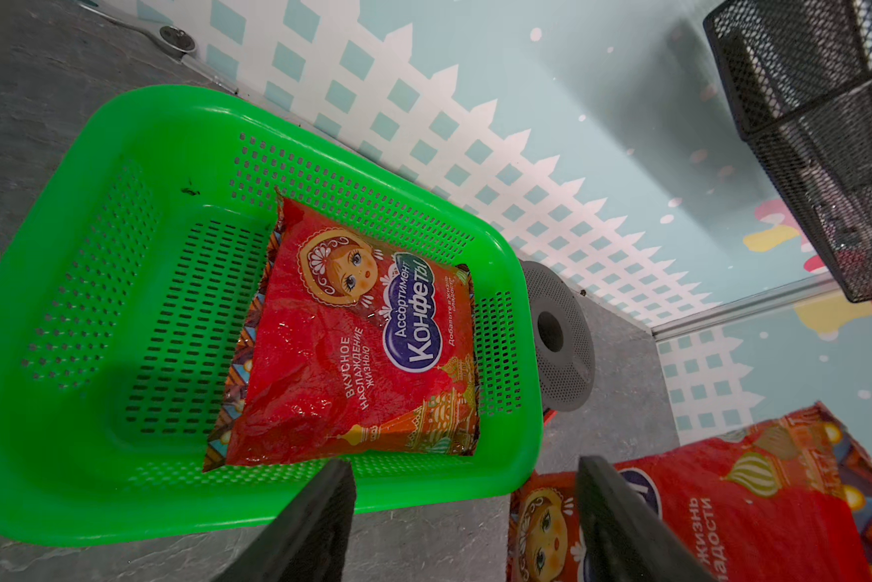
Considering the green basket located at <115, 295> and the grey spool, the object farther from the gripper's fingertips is the grey spool.
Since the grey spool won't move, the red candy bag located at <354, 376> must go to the right in the image to meet it.
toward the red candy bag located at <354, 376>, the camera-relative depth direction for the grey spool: closer
